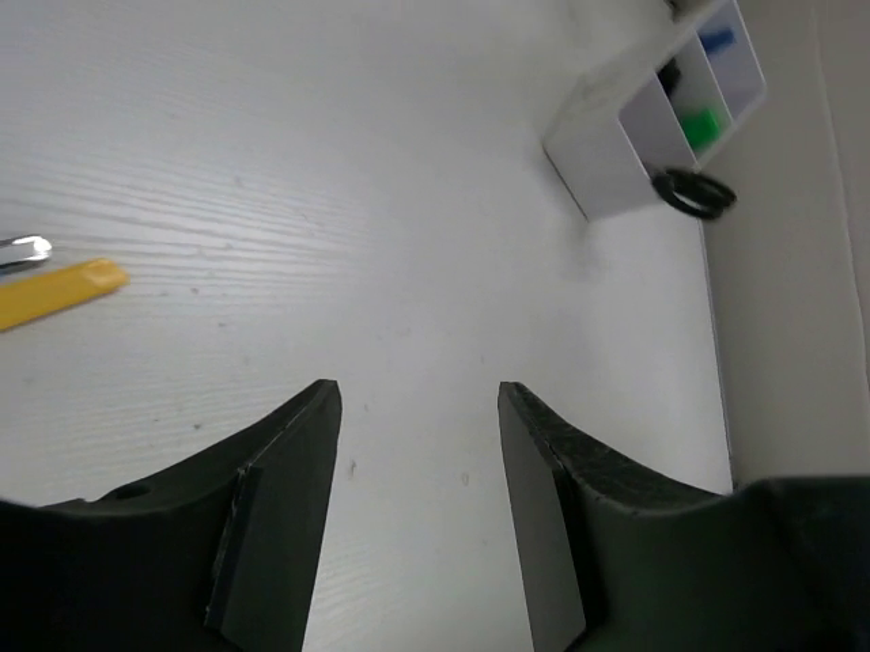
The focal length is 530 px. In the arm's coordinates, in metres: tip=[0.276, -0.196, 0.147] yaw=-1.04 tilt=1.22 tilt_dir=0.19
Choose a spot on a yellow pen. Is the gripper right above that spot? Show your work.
Yellow pen: at (61, 291)
Going straight down, the gripper lands at: (228, 412)
Offset right in the image ≈ -0.072 m
Offset up in the image ≈ 0.045 m
Image right, in the arm's axes = (cos(yaw), sin(yaw)) = (cos(-1.04), sin(-1.04)) = (0.506, -0.862)
Image up, in the arm's axes = (-sin(yaw), cos(yaw)) = (0.862, 0.506)
Move = offset right * image right + offset up * image up = -0.072 * (0.506, -0.862) + 0.045 * (0.862, 0.506) = (0.002, 0.085) m
New position = tip + move = (0.276, -0.196) + (0.002, 0.085) = (0.278, -0.111) m
Distance to move = sqrt(0.002^2 + 0.085^2) = 0.085 m
Lined up (within 0.02 m)? 0.085 >= 0.02, so no
